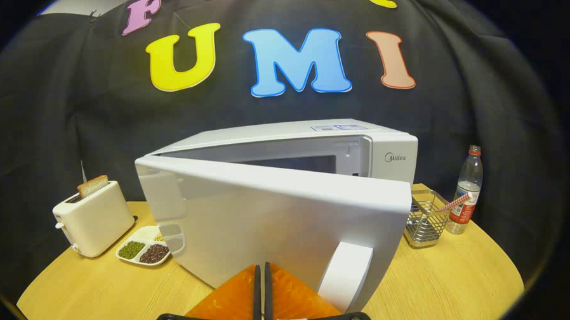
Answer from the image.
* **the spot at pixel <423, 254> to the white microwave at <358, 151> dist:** 26.9 cm
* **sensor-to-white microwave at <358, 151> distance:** 25.8 cm
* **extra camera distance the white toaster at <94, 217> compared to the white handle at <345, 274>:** 22.7 cm
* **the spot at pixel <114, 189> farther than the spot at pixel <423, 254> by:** 13.0 cm
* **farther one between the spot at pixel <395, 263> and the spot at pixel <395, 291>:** The spot at pixel <395, 263>
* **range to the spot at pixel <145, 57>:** 59.2 cm
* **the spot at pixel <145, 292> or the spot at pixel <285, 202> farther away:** The spot at pixel <145, 292>
